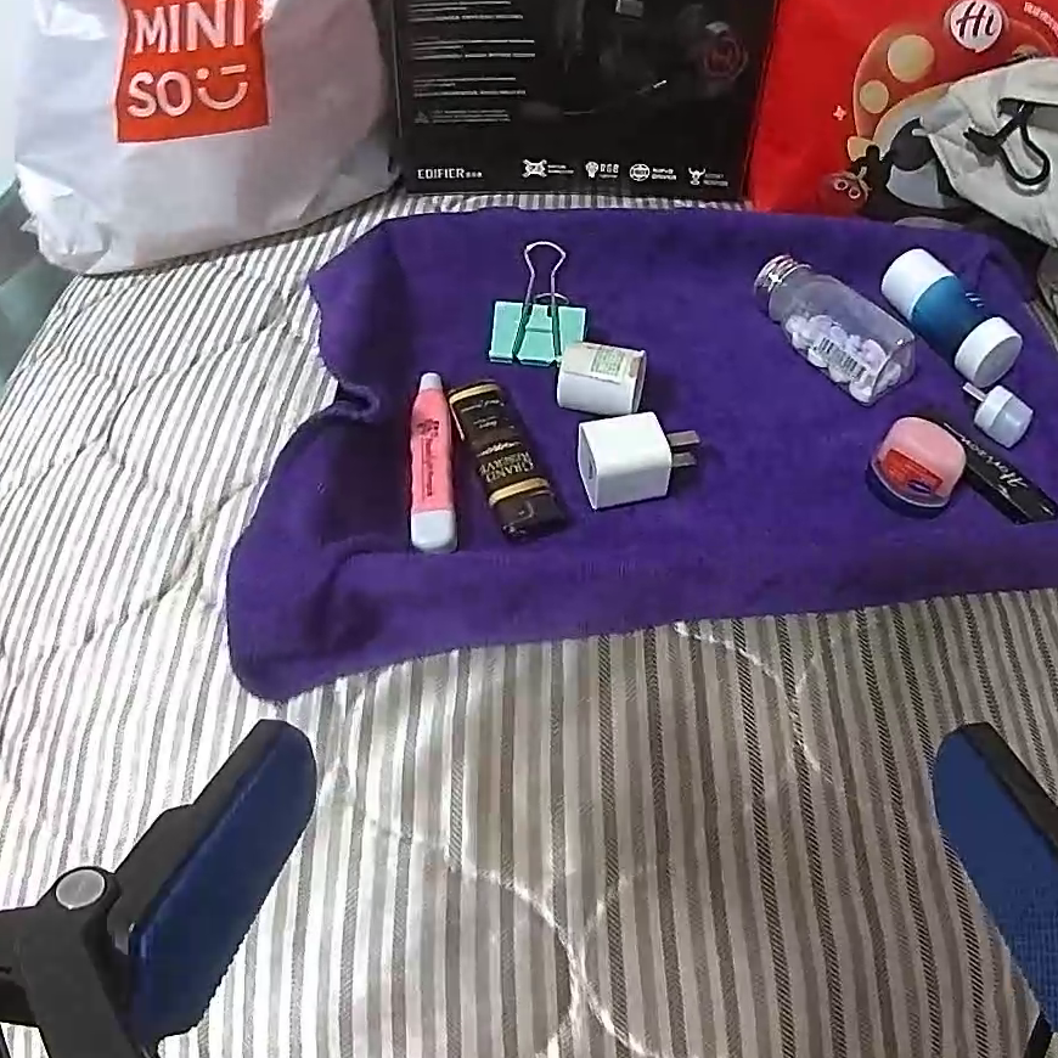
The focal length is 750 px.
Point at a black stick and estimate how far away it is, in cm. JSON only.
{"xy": [1002, 482], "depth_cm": 29.5}
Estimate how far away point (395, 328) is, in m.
0.32
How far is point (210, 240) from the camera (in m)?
0.36
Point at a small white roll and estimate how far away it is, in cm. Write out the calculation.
Pixel: (601, 380)
Opposite edges: (558, 374), (642, 386)
Apparent span = √((642 − 558)² + (386 − 374)²) = 85 px
Actual span ≈ 3.4 cm
Distance from the camera = focal length × actual span ÷ apparent span = 750 × 3.4 ÷ 85 = 30.0 cm
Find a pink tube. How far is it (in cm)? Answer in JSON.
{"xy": [433, 462], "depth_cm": 27.8}
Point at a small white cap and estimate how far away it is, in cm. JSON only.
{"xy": [999, 416], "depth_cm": 31.1}
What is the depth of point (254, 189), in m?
0.35
